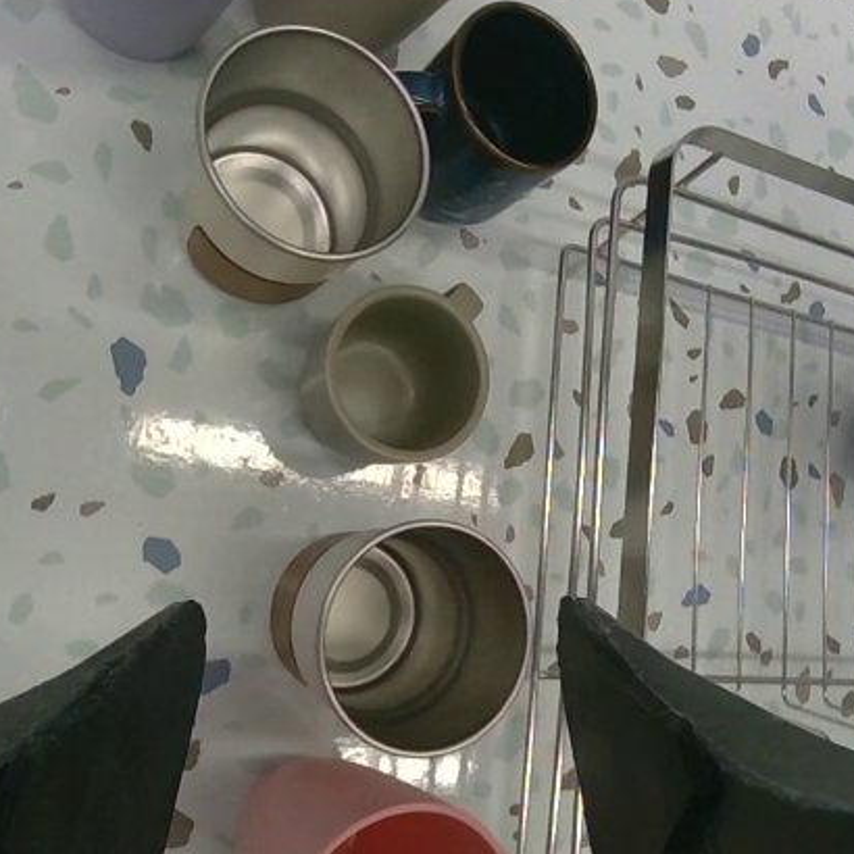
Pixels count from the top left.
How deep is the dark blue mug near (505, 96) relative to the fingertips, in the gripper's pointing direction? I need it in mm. Close to 256 mm.
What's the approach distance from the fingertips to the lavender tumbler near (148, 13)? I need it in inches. 8.8 in ahead.
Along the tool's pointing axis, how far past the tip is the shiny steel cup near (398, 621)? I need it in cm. 10.4 cm in the pointing direction.
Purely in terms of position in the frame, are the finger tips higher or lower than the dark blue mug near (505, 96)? In the frame, the finger tips appear lower than the dark blue mug near (505, 96).
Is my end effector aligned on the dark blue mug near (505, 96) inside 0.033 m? Nope.
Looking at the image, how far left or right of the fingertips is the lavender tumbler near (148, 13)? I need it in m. Roughly 0.086 m left.
